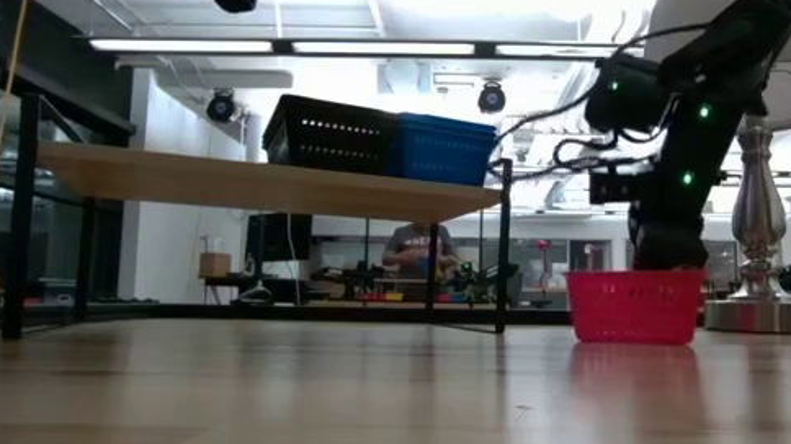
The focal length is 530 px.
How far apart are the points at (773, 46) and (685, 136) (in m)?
0.099
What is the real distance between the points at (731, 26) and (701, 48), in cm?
2.7
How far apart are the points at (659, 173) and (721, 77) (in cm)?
9.8
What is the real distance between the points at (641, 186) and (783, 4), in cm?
18.7
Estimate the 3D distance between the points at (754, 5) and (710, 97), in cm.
8.3
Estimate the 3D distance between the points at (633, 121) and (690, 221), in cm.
10.8
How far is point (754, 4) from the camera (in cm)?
45.3
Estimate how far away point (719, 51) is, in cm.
45.3
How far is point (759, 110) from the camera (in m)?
0.449
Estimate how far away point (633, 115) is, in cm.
49.4
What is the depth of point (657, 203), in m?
0.502
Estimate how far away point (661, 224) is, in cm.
46.3
